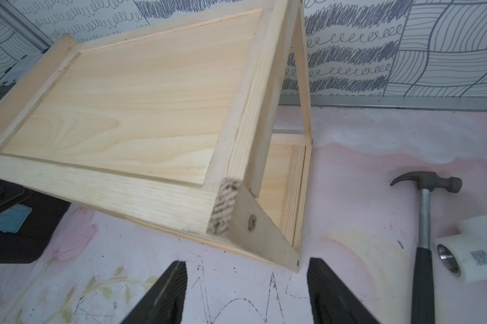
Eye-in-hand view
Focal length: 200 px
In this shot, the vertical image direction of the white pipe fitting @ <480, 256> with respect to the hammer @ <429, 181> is down.
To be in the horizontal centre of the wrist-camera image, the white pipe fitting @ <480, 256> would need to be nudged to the left.
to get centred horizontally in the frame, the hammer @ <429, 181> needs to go left.
